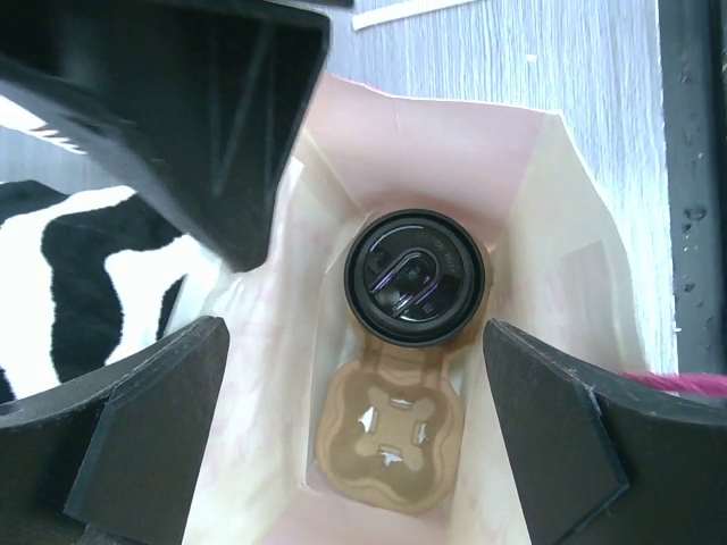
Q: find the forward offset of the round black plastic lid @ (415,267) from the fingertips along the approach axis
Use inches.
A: 3.8 in
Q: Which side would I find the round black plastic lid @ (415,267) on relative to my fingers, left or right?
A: right
